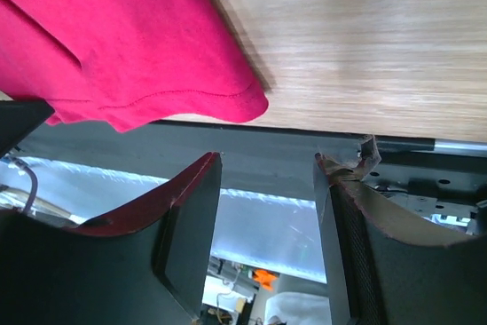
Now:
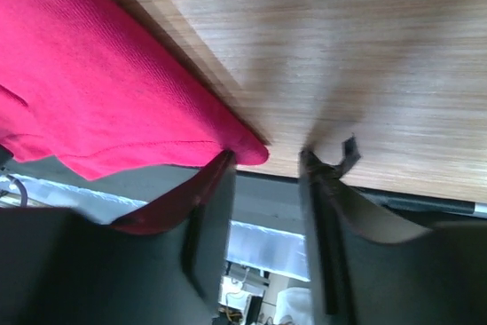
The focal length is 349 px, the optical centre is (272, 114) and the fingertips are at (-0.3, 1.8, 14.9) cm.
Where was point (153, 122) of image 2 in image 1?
[186, 69]
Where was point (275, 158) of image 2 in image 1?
[277, 107]
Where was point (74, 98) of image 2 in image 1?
[128, 45]
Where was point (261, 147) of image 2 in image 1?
[263, 96]
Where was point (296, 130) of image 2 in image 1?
[298, 74]
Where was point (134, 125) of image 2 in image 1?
[171, 71]
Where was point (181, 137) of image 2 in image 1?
[203, 87]
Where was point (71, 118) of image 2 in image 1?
[118, 68]
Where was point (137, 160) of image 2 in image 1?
[165, 110]
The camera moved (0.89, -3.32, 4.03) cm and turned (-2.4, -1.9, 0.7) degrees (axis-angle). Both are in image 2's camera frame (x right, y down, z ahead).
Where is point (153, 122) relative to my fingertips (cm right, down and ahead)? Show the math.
In image 1: (186, 69)
Lens distortion: small
With the camera's turn undone = (186, 69) rotated by (2.4, 1.9, -0.7) degrees = (197, 55)
Disparity in y = 55 − 122 = -67 px
Pixels from centre = 55 − 114 = -59 px
Depth = (focal length × move down − pixels from centre × move ahead) / disparity = (349 × (-3.32) − (-59) × 4.03) / (-67) = (-1158.68 − (-237.77)) / (-67) = -920.91 / (-67) = 13.7 cm
Right of the camera = (x − centre x) × depth / focal length = (153 − 272) × 13.7 / 349 = -4.7 cm
Down from the camera = (y − centre y) × depth / focal length = (122 − 114) × 13.7 / 349 = 0.3 cm
Offset = (right, down, depth) − fingertips = (-4.7, 0.3, 13.7) − (-0.3, 1.8, 14.9) = (-4.4, -1.5, -1.2) cm
Would the fingertips close on that exact spot? maybe
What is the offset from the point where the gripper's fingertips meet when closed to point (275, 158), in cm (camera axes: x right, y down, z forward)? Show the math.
In image 1: (277, 107)
Lens distortion: small
With the camera's turn undone = (277, 107) rotated by (2.4, 1.9, -0.7) degrees = (288, 92)
Disparity in y = 92 − 158 = -66 px
Pixels from centre = 92 − 114 = -22 px
Depth = (focal length × move down − pixels from centre × move ahead) / disparity = (349 × (-3.32) − (-22) × 4.03) / (-66) = (-1158.68 − (-88.66)) / (-66) = -1070.02 / (-66) = 16.2 cm
Right of the camera = (x − centre x) × depth / focal length = (275 − 272) × 16.2 / 349 = 0.1 cm
Down from the camera = (y − centre y) × depth / focal length = (158 − 114) × 16.2 / 349 = 2.0 cm
Offset = (right, down, depth) − fingertips = (0.1, 2.0, 16.2) − (-0.3, 1.8, 14.9) = (0.4, 0.2, 1.3) cm
Would the fingertips close on that exact spot? maybe
